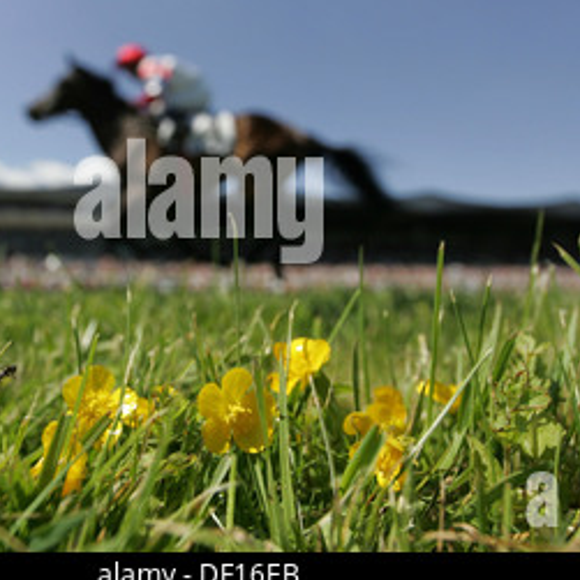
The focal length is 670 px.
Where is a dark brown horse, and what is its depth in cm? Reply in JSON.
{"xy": [246, 149], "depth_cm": 405.2}
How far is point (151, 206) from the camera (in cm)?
396.5
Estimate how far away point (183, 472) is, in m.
1.036
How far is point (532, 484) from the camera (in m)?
1.011
